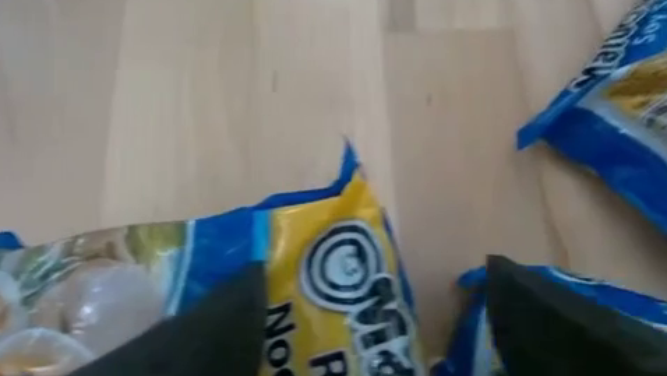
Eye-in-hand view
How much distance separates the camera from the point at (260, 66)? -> ~0.162 m.
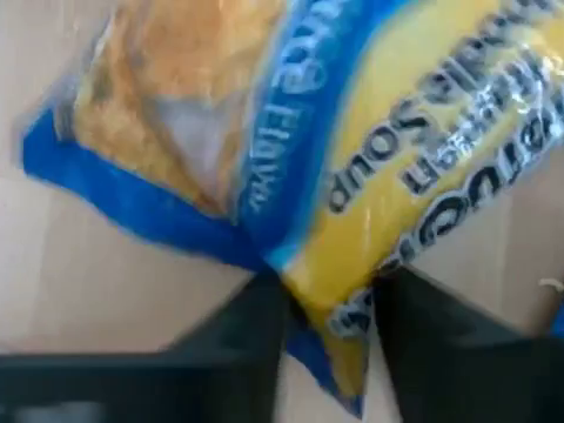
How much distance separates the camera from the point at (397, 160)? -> ~0.080 m.
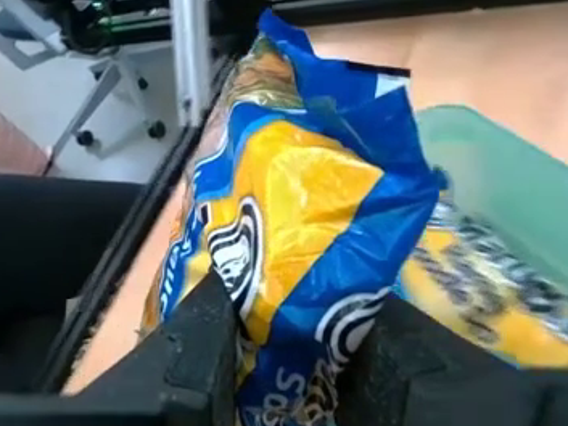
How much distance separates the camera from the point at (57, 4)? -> ~0.544 m.
